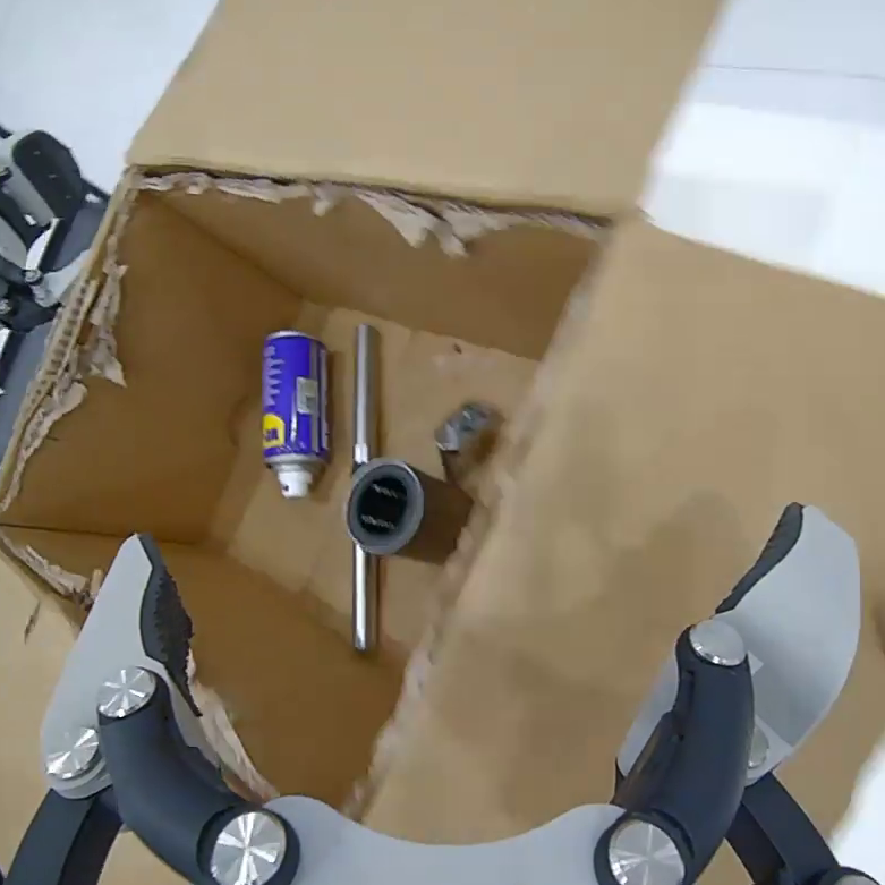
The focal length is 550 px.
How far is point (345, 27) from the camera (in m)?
0.24
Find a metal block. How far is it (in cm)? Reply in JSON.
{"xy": [462, 427], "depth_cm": 33.3}
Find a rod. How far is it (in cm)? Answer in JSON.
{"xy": [362, 584], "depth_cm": 35.9}
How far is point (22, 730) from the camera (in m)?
0.24
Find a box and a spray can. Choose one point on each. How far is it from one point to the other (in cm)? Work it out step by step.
Box: at (453, 51), depth ≈ 20.2 cm
Spray can: at (292, 405), depth ≈ 36.9 cm
Offset across the image ≈ 16.2 cm
Depth offset = 36.9 - 20.2 = 16.7 cm
Distance = √(offset across the image² + depth offset²) = √(16.2² + 16.7²) = 23.3 cm
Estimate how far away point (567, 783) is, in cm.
15.4
